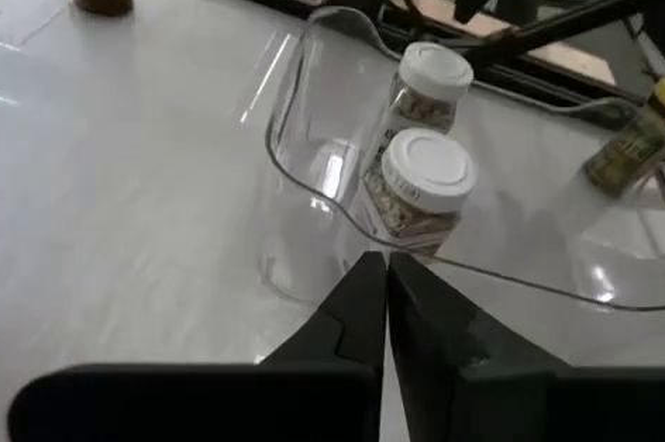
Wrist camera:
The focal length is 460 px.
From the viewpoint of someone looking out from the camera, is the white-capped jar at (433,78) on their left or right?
right

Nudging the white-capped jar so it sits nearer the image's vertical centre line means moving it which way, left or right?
left

